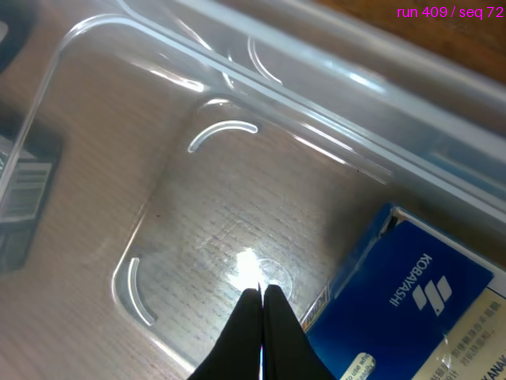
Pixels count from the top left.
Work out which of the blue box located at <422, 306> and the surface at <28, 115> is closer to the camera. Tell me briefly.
The blue box located at <422, 306> is closest.
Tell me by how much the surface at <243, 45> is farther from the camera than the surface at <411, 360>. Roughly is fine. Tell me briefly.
The surface at <243, 45> is 2 in farther back.
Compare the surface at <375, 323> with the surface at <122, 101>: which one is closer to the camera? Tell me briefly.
The surface at <375, 323>, it seems.
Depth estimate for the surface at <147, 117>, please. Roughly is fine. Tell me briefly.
Looks like 6 in.
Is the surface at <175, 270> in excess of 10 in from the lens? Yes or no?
No.
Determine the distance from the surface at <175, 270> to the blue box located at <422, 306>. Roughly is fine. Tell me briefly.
That's roughly 4 in.
